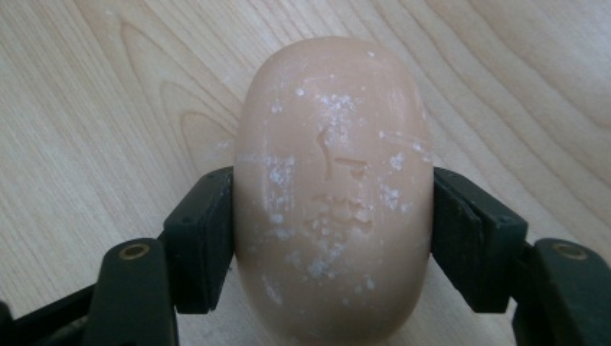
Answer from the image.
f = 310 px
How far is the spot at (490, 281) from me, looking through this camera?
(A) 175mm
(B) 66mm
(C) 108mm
B
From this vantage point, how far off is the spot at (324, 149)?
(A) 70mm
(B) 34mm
A
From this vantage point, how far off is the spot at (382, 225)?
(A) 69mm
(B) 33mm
A
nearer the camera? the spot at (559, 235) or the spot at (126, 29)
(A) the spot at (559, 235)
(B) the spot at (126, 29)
A
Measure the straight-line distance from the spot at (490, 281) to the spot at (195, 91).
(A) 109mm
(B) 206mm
A
